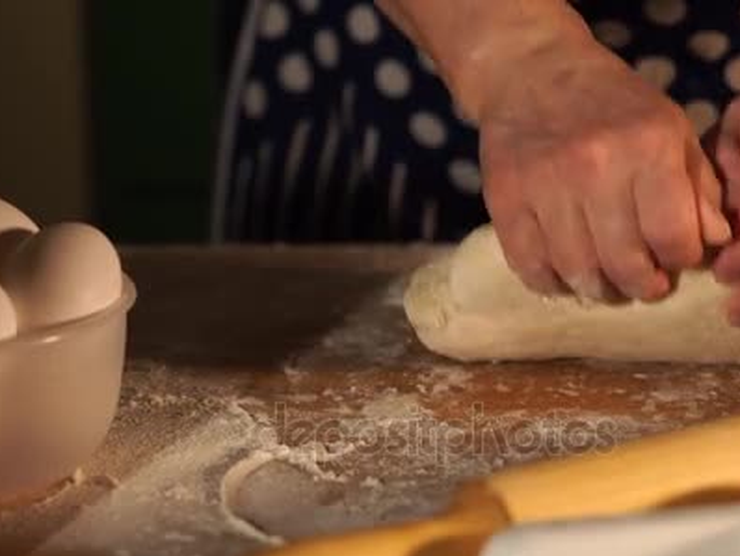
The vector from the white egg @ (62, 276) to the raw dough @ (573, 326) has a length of 0.3 metres.
